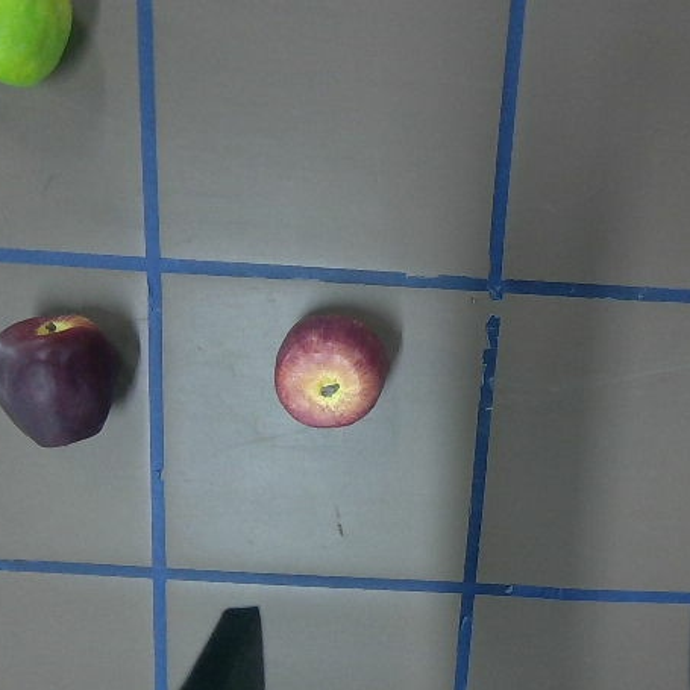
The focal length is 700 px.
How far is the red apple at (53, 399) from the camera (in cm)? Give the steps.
Real size ≈ 8.5 cm
Edge pixels: (53, 317), (53, 446)
Apparent size = 446 - 317 = 129 px
Depth = focal length * real size / apparent size = 700 * 8.5 / 129 = 46.1 cm
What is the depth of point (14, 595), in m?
0.55
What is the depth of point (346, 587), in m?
0.55
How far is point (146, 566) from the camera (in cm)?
54.5
